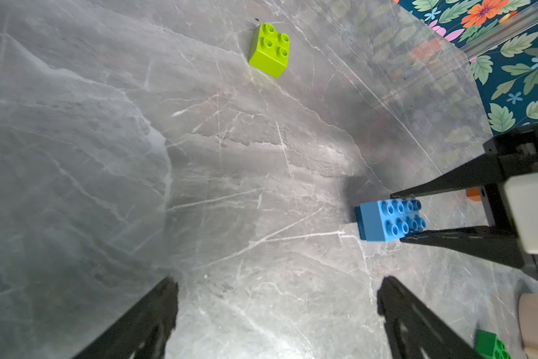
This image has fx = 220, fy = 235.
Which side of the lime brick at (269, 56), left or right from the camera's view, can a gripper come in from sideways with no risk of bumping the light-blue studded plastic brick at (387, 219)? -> Left
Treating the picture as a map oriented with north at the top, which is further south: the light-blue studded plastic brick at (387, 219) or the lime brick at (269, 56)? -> The light-blue studded plastic brick
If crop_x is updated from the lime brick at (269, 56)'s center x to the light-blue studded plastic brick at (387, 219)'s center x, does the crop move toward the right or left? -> Right
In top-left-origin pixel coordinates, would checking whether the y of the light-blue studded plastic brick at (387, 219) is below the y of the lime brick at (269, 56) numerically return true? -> No
